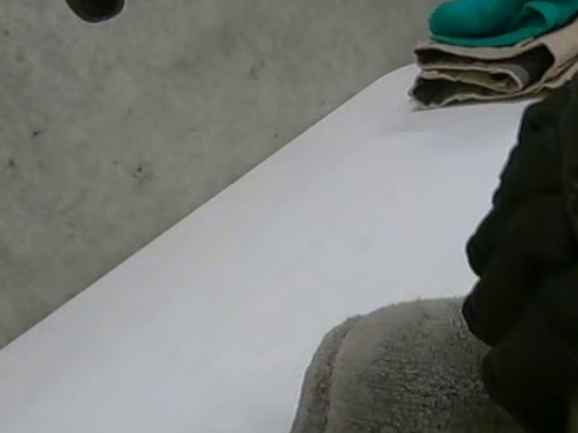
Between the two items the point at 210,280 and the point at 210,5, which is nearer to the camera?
the point at 210,280

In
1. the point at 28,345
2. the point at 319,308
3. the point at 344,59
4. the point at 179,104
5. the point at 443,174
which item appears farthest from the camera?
the point at 344,59

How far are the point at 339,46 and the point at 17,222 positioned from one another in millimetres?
497

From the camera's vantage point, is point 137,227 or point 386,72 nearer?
point 137,227

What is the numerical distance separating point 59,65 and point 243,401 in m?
0.465

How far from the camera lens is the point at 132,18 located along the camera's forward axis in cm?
73.7

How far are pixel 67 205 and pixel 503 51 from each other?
47.8 centimetres

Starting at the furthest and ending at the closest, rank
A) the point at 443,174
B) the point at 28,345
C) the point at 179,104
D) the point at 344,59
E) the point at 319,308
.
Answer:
the point at 344,59, the point at 179,104, the point at 28,345, the point at 443,174, the point at 319,308

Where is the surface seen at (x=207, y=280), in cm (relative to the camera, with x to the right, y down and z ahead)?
(-6.9, 5.4, 56.4)

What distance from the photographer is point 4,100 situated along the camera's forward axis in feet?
2.176

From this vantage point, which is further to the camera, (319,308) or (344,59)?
(344,59)

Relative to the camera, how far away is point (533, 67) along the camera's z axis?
0.559 meters

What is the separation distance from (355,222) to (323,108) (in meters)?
0.416

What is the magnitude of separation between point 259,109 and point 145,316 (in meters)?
0.369

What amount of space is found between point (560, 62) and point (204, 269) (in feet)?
1.201

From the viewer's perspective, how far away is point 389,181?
0.566m

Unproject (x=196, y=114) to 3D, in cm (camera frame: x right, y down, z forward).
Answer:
(-11.3, -12.6, 79.0)

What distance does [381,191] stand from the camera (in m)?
0.555

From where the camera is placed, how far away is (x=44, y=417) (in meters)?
0.483

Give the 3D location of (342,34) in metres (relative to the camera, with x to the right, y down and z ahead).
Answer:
(0.079, -0.268, 0.924)

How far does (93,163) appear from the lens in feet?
2.361

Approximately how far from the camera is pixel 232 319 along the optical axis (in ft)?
1.561

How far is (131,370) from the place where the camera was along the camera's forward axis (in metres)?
0.484
